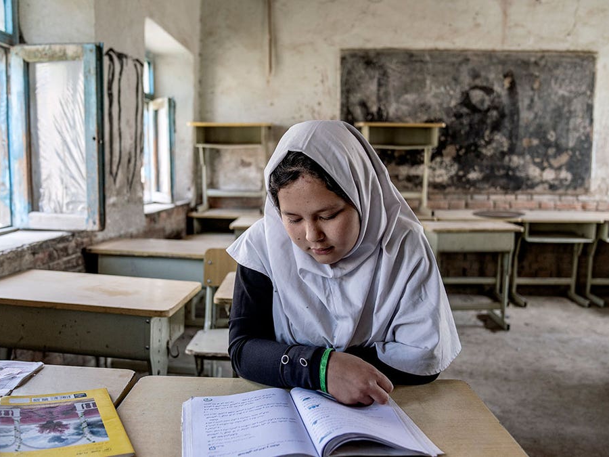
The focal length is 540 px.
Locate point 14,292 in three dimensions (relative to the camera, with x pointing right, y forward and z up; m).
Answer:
(-1.13, 2.11, -0.25)

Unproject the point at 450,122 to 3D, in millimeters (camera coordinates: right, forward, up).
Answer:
(1427, 5323, 1029)

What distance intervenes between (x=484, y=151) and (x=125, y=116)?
3458mm

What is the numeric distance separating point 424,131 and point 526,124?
992 mm

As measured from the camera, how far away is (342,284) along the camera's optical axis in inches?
46.2

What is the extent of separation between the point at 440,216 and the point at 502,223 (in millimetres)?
609

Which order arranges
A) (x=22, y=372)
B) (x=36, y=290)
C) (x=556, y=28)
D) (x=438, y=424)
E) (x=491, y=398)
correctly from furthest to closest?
(x=556, y=28), (x=491, y=398), (x=36, y=290), (x=22, y=372), (x=438, y=424)

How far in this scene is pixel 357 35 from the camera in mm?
5255

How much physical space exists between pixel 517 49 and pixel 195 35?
3.07m

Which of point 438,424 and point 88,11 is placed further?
point 88,11

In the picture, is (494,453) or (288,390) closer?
(494,453)

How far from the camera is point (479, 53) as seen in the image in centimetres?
526

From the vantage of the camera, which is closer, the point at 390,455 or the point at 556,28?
the point at 390,455

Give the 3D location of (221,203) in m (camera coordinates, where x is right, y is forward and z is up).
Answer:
(-0.85, 5.58, 0.26)

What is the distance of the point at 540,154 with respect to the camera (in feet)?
17.6

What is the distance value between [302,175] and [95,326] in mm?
1307

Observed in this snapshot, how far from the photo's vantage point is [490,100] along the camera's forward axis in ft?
17.4

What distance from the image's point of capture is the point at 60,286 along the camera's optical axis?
2234mm

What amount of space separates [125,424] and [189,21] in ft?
15.0

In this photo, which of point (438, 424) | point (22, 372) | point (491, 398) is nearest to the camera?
point (438, 424)

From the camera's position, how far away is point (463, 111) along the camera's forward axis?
531 cm

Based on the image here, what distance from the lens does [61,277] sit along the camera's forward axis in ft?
7.90

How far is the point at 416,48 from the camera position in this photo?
5.27 m
